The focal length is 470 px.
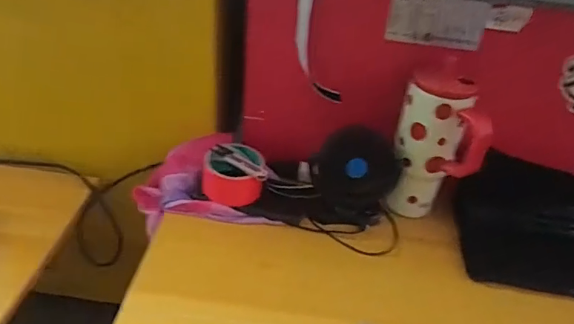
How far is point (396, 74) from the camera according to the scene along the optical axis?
0.651 metres

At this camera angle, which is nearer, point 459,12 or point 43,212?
point 459,12

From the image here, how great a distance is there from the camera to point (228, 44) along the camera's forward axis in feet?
2.303

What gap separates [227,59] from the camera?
0.717 meters

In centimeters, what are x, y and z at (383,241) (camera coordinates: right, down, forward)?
(13.3, 10.9, 64.5)

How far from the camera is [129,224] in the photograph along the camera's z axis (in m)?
0.759

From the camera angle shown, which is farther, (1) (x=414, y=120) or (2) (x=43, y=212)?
(2) (x=43, y=212)

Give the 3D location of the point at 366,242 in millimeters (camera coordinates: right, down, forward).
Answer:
(109, 110, 641)

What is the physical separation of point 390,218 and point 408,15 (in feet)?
0.943

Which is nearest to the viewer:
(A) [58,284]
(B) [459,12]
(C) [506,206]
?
(B) [459,12]

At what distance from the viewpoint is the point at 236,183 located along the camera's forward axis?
649 millimetres

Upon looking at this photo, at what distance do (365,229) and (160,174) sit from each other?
12.50 inches

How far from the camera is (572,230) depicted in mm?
689

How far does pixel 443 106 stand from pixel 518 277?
1.318 feet

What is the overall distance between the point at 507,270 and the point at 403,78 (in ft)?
1.413

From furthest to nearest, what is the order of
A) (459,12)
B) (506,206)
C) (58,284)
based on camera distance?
(506,206), (58,284), (459,12)

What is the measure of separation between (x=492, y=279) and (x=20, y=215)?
2.687 feet

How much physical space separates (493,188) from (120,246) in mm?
677

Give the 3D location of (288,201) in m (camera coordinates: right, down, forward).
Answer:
(0.002, 0.057, 0.681)

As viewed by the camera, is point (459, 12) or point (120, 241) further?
point (120, 241)

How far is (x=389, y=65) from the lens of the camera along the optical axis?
2.164 ft

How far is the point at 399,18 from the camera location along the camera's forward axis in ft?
1.983

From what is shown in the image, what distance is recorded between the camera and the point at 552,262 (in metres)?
0.732
